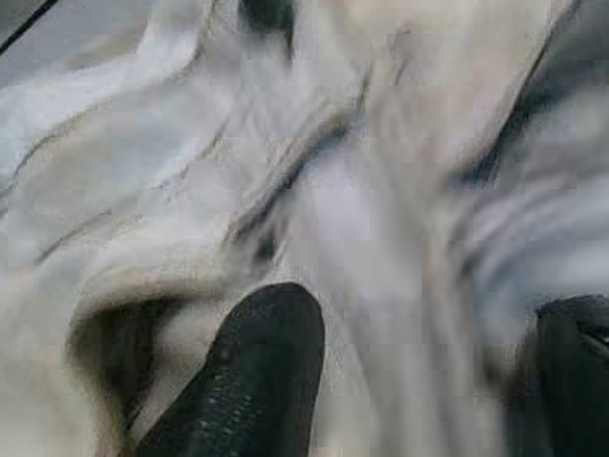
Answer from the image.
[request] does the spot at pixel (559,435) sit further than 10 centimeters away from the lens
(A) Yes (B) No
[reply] (B) No
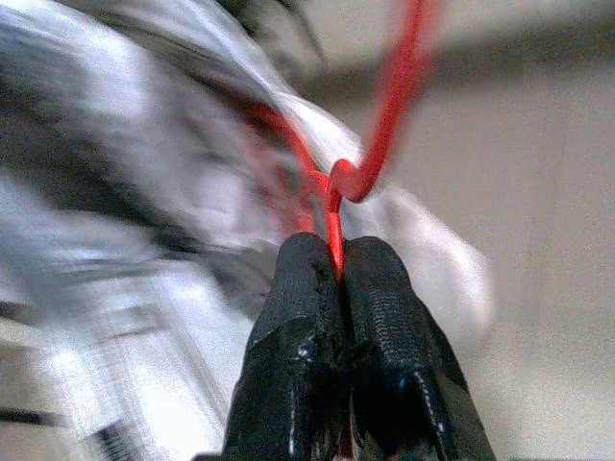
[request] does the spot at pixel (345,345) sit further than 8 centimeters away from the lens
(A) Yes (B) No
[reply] (B) No
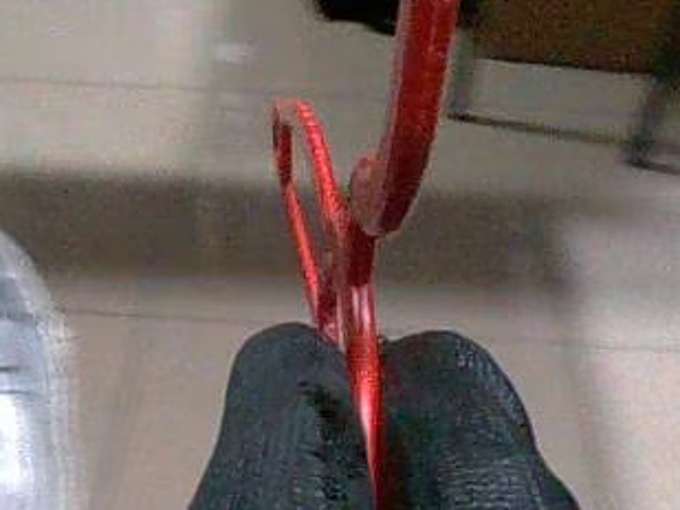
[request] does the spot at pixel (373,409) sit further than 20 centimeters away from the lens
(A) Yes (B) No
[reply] (B) No
